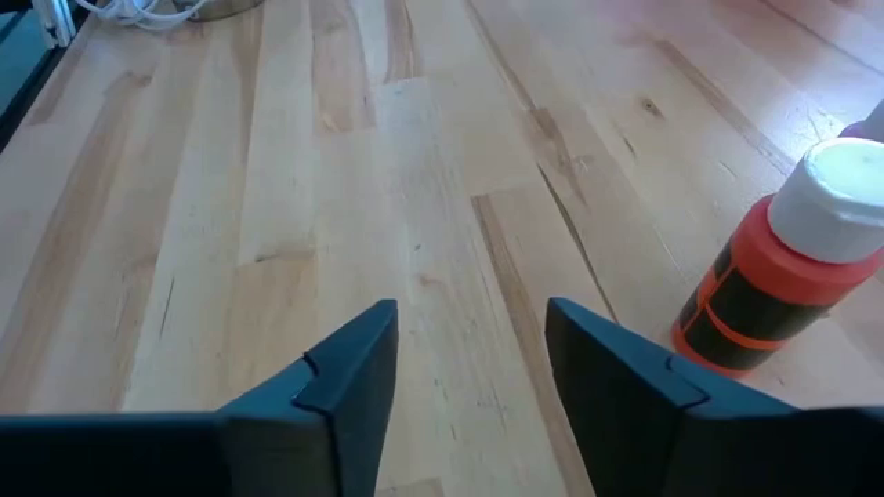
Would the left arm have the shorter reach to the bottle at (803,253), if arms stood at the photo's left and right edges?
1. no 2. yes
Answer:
1
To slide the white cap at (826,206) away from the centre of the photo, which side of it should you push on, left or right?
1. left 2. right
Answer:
1
